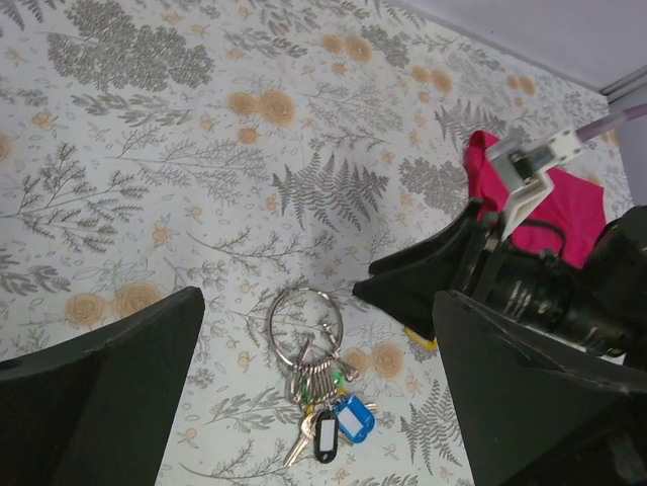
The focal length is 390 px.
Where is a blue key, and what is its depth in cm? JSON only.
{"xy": [356, 419], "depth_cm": 39.7}
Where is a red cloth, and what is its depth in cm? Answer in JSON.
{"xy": [573, 207], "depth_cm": 63.2}
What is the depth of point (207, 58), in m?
0.433
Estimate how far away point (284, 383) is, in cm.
38.0
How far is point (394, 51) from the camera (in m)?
0.570
